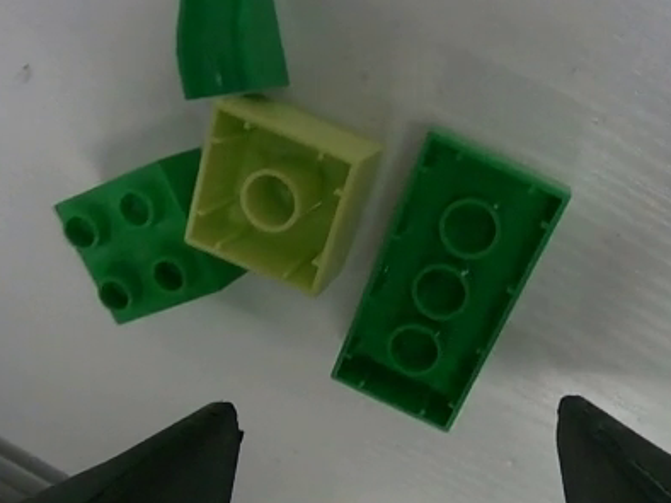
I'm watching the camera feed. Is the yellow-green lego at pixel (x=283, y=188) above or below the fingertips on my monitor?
above
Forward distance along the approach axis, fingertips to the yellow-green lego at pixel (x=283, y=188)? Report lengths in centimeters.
3.3
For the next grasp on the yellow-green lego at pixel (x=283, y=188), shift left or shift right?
left
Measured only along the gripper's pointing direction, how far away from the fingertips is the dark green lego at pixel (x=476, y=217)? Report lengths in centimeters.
2.8
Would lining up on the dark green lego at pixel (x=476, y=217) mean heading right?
yes
